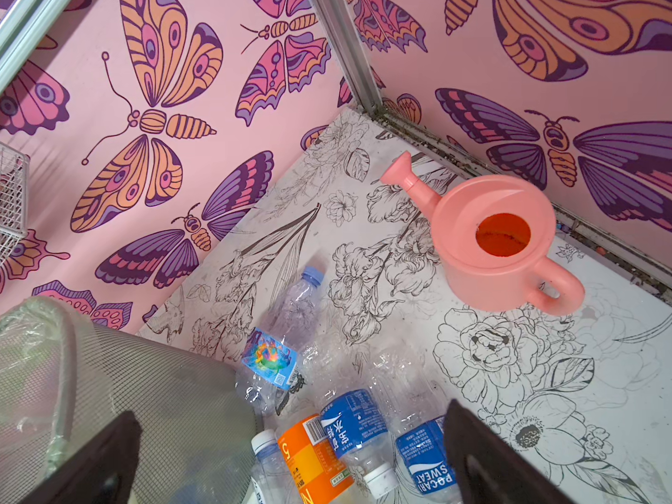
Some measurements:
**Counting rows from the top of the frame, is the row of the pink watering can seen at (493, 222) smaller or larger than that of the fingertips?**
smaller

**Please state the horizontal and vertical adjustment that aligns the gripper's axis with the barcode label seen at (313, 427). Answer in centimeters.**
right 2.3 cm / down 24.4 cm

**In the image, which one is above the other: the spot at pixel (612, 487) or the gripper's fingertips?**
the gripper's fingertips

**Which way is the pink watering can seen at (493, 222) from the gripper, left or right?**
right

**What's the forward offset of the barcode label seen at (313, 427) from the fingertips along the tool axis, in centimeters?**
17.7 cm

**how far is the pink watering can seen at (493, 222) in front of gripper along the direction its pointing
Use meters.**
0.206 m

